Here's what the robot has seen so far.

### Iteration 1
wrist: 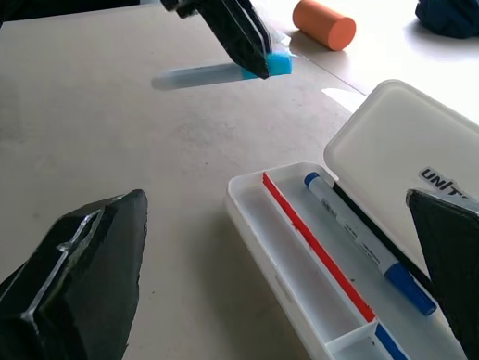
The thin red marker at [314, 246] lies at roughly 249 millimetres from the camera.
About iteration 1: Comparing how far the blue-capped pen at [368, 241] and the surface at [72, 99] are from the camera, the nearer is the blue-capped pen at [368, 241].

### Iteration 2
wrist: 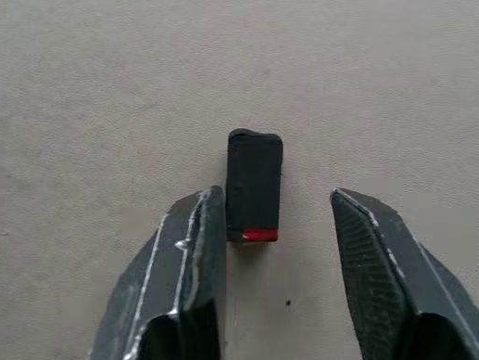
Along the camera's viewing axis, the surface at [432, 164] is 124 millimetres out.
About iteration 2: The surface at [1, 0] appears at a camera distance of 122 millimetres.
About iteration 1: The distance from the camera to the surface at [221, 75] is 286 millimetres.

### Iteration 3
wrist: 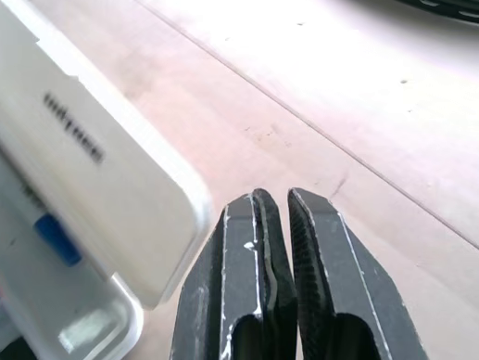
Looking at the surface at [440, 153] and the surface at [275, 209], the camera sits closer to the surface at [275, 209].
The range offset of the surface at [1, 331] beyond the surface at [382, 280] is 122 millimetres.
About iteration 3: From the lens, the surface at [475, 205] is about 213 millimetres away.
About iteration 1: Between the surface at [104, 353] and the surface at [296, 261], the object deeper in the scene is the surface at [296, 261].
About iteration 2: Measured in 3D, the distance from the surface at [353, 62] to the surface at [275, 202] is 60 millimetres.
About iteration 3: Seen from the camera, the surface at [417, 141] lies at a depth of 231 millimetres.
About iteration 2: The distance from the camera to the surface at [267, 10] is 129 millimetres.
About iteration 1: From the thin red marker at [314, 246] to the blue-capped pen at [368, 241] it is 38 millimetres.
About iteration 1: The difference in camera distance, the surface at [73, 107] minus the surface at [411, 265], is 142 millimetres.
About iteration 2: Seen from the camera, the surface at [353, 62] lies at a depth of 129 millimetres.
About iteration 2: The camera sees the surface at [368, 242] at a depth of 73 millimetres.
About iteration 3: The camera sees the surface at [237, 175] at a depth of 222 millimetres.
